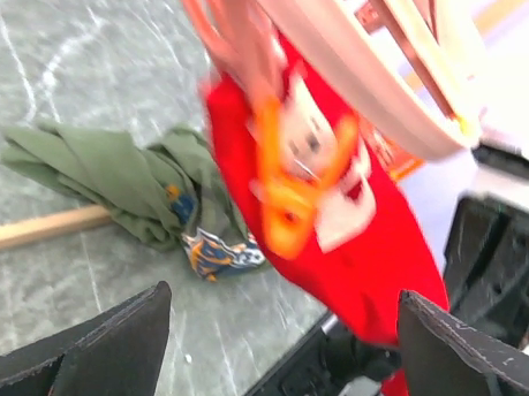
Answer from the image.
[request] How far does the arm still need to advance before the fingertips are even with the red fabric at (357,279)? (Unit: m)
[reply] ~0.042 m
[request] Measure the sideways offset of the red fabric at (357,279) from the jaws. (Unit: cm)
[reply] 3.2 cm to the right
